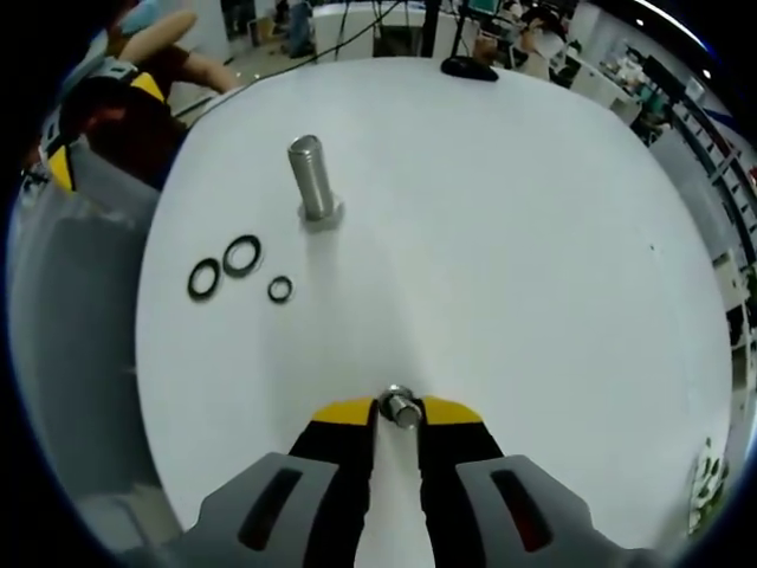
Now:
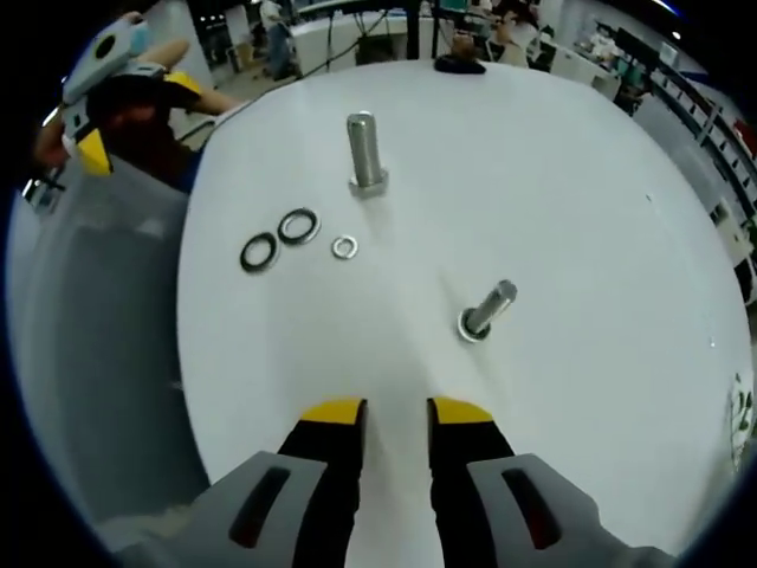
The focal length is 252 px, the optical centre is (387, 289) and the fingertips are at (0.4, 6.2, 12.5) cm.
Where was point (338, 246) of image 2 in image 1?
[275, 288]
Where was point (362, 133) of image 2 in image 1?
[307, 163]
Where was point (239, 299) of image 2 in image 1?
[185, 326]
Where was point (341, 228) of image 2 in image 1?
[282, 266]
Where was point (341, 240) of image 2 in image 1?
[279, 281]
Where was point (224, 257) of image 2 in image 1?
[176, 277]
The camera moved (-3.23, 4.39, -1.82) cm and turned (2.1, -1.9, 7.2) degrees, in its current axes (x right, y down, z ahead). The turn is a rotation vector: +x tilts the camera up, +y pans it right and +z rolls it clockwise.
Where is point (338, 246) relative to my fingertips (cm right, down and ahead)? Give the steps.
In image 1: (275, 288)
Lens distortion: small
Without the rotation = (275, 288) rotated by (-2.1, 1.9, -7.2) degrees = (286, 311)
Disparity in y = 311 - 246 = 65 px
Pixels from centre = 311 - 289 = 22 px
Depth = (focal length × move down - pixels from centre × move ahead) / disparity = (252 × 4.39 - 22 × (-1.82)) / 65 = (1106.28 - (-40.04)) / 65 = 1146.32 / 65 = 17.6 cm
Right of the camera = (x - centre x) × depth / focal length = (338 - 387) × 17.6 / 252 = -3.4 cm
Down from the camera = (y - centre y) × depth / focal length = (246 - 289) × 17.6 / 252 = -3.0 cm
Offset = (right, down, depth) - fingertips = (-3.4, -3.0, 17.6) - (0.4, 6.2, 12.5) = (-3.8, -9.2, 5.1) cm
Between the fingers? no
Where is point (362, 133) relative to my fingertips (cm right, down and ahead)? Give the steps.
In image 1: (307, 163)
Lens distortion: too large to triangulate
Depth ≈ 14.1 cm
Right of the camera ≈ -1.7 cm
Down from the camera ≈ -10.2 cm
Offset = (right, down, depth) - fingertips = (-1.7, -10.2, 14.1) - (0.4, 6.2, 12.5) = (-2.1, -16.4, 1.6) cm
Between the fingers? no
